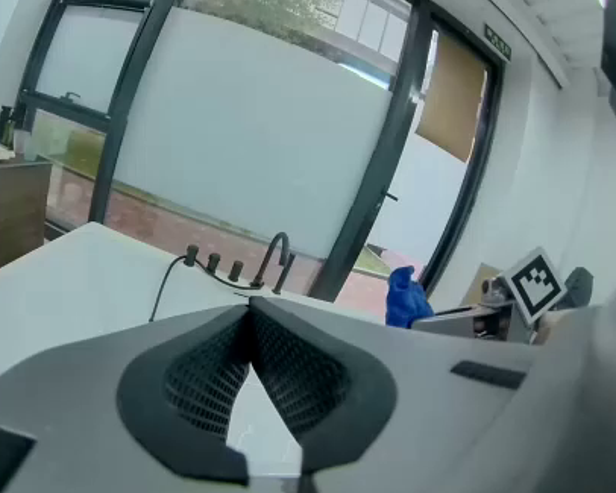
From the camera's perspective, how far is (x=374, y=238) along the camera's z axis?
1643mm

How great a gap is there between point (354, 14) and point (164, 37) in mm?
1222

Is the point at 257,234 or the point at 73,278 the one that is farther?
the point at 257,234

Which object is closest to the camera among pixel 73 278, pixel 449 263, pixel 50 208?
pixel 73 278

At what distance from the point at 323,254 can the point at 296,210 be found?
1.207 feet

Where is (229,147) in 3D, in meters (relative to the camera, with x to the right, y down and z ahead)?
(-0.428, -0.553, 1.151)

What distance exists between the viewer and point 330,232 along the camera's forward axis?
5.034 feet

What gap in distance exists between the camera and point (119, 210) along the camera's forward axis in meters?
1.101

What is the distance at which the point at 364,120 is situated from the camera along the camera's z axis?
4.297 ft

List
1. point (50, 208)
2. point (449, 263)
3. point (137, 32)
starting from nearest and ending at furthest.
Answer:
1. point (137, 32)
2. point (50, 208)
3. point (449, 263)

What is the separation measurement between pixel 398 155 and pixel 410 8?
1136 millimetres

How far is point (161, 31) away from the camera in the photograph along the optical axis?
752mm

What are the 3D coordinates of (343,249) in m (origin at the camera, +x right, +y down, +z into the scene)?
(0.233, 0.022, 1.555)

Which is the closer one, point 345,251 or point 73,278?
point 73,278

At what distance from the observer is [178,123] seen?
1011 millimetres

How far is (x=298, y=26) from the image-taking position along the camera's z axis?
0.982 metres

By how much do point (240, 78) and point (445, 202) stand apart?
1.713 meters

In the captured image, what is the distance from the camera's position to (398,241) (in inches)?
67.78

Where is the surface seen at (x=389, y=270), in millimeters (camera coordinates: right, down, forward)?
(618, 193, 1813)

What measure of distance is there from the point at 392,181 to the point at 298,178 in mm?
652

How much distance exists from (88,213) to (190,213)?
0.682 meters

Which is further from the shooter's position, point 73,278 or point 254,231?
point 254,231

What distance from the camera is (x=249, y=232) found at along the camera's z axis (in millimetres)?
1387
